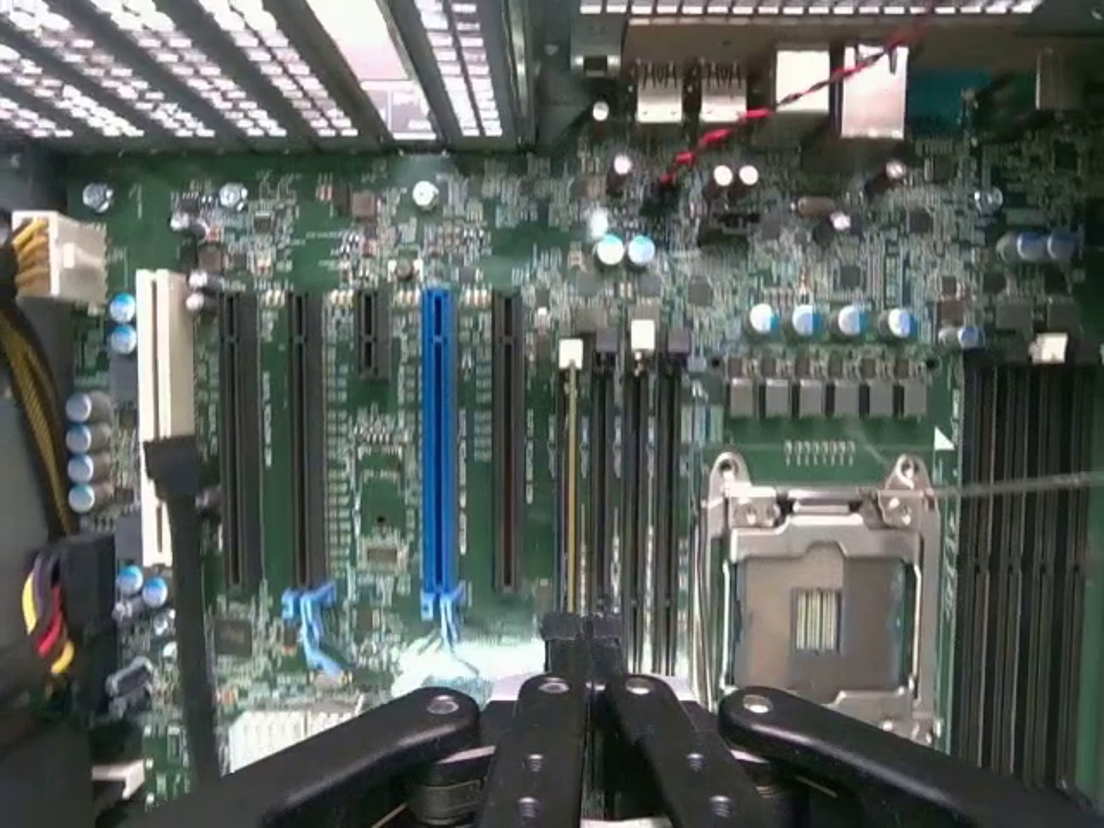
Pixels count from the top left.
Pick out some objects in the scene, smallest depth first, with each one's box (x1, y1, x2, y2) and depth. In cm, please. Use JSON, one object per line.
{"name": "red cable", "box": [659, 0, 937, 186], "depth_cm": 17.0}
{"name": "white power connector", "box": [12, 210, 107, 309], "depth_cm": 18.9}
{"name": "black cable", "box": [143, 435, 221, 787], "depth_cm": 18.9}
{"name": "green motherboard", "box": [71, 124, 1101, 769], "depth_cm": 20.0}
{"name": "black cable", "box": [0, 347, 66, 540], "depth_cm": 20.5}

